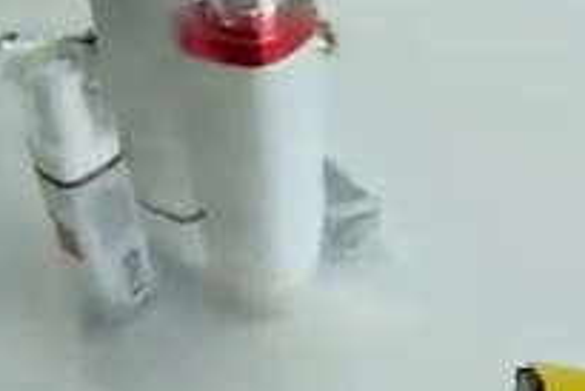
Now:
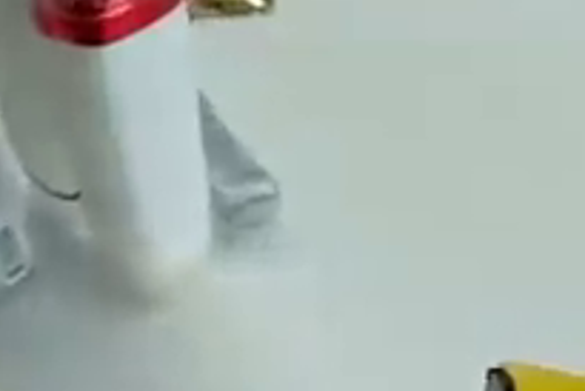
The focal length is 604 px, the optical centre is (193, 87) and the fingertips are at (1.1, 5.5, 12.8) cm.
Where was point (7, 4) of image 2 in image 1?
[155, 32]
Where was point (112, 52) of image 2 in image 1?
[264, 76]
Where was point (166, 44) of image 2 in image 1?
[303, 71]
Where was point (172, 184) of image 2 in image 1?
[297, 203]
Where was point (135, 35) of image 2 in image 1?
[284, 60]
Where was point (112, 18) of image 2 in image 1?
[266, 44]
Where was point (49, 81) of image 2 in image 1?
[189, 107]
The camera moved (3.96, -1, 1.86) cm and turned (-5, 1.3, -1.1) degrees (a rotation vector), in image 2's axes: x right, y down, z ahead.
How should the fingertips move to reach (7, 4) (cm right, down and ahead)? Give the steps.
Match in image 1: (155, 32)
Lens distortion: small
Without the rotation = (155, 32) rotated by (5, -1.3, 1.1) degrees = (142, -23)
Shift in x = 142 - 7 = 135 px
Pixels from centre = 142 - 193 = -51 px
Depth = (focal length * move right - pixels from centre * move ahead) / shift = (604 * 3.96 - (-51) * 1.86) / 135 = (2391.84 - (-94.86)) / 135 = 2486.7 / 135 = 18.4 cm
Right of the camera: about -5.9 cm
Down from the camera: about -2.7 cm
Offset = (right, down, depth) - fingertips = (-5.9, -2.7, 18.4) - (1.1, 5.5, 12.8) = (-7.0, -8.2, 5.6) cm
If I closed now, would that point be between the fingertips? no
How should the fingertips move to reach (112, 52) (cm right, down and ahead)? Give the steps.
Match in image 1: (264, 76)
Lens distortion: small
Without the rotation = (264, 76) rotated by (5, -1.3, 1.1) degrees = (251, 24)
Shift in x = 251 - 112 = 139 px
Pixels from centre = 251 - 193 = 58 px
Depth = (focal length * move right - pixels from centre * move ahead) / shift = (604 * 3.96 - 58 * 1.86) / 139 = (2391.84 - 107.88) / 139 = 2283.96 / 139 = 16.4 cm
Right of the camera = (x - centre x) * depth / focal length = (112 - 193) * 16.4 / 604 = -2.2 cm
Down from the camera = (y - centre y) * depth / focal length = (52 - 87) * 16.4 / 604 = -1.0 cm
Offset = (right, down, depth) - fingertips = (-2.2, -1.0, 16.4) - (1.1, 5.5, 12.8) = (-3.3, -6.5, 3.6) cm
If I closed now, would that point be between the fingertips? no
